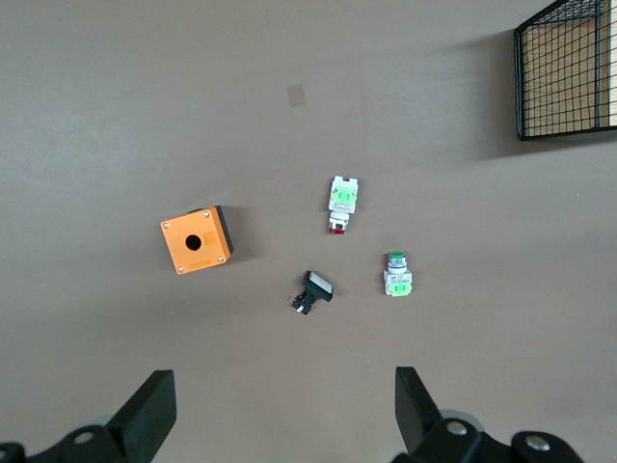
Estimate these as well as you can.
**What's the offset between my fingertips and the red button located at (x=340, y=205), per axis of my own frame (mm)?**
It's 52 millimeters right, 72 millimeters up and 383 millimeters forward.

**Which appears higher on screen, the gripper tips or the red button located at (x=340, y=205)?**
In the shot, the red button located at (x=340, y=205) appears higher than the gripper tips.

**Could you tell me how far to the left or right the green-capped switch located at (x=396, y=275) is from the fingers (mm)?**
It's 138 millimeters right.

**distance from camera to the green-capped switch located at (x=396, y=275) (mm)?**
The depth is 562 millimeters.

